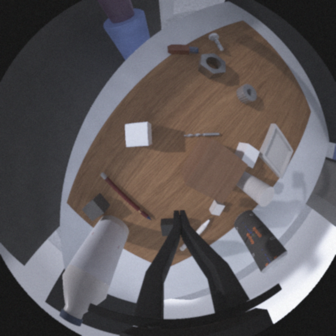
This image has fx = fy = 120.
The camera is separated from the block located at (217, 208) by 17.9 cm.
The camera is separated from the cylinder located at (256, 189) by 11.4 cm.
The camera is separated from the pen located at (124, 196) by 18.4 cm.
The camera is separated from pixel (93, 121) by 15.8 cm.
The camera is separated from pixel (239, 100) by 14.6 cm.
